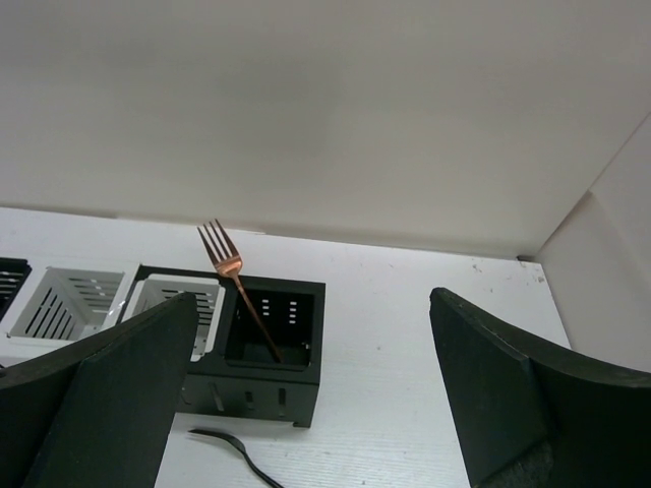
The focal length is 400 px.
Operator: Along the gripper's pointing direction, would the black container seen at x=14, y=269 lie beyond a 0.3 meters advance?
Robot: no
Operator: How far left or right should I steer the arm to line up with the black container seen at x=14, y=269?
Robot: 0.302 meters left
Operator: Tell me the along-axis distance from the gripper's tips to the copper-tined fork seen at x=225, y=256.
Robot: 0.178 meters
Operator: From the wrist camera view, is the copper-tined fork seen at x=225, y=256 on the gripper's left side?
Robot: yes
